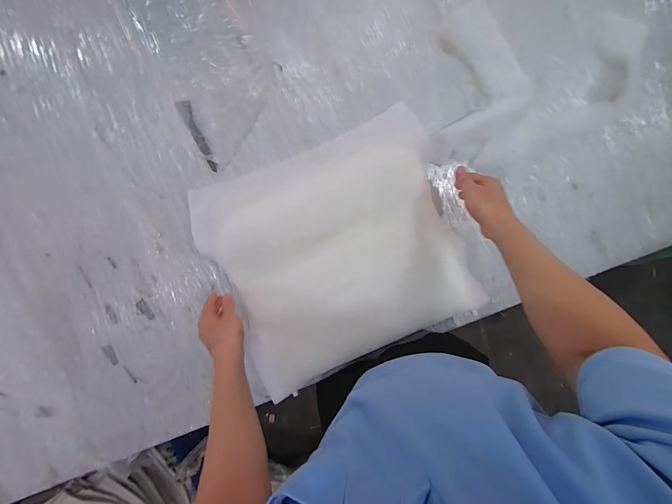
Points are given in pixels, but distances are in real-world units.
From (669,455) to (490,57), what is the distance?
0.70m

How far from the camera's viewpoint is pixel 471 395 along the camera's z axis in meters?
0.31

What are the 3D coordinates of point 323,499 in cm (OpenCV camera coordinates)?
(-1.1, 21.2, 24.4)

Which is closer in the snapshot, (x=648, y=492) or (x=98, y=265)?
(x=648, y=492)

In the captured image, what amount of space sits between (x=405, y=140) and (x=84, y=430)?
1031 mm

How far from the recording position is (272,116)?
63.1 centimetres

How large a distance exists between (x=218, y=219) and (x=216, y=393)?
13.16 inches

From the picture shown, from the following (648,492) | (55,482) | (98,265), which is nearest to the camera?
(648,492)

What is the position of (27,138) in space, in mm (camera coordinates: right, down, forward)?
(-649, -240, 603)

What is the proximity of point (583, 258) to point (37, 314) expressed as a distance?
4.227 ft

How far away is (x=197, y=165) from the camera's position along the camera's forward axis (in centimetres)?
63.6

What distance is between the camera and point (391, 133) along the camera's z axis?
60.8 cm

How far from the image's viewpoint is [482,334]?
4.539 feet

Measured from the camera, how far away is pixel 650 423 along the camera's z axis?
0.20m

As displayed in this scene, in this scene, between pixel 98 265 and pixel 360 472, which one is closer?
pixel 360 472

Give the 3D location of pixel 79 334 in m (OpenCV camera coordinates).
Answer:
(-0.598, 0.191, 0.667)

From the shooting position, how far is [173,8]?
22.87 inches

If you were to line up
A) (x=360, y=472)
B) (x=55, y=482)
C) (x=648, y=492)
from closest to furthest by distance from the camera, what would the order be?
1. (x=648, y=492)
2. (x=360, y=472)
3. (x=55, y=482)

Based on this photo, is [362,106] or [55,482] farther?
[55,482]

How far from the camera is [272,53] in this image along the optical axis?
0.61 metres

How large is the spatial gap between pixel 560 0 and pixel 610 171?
390mm

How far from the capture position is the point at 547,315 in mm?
384

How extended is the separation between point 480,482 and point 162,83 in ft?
2.63
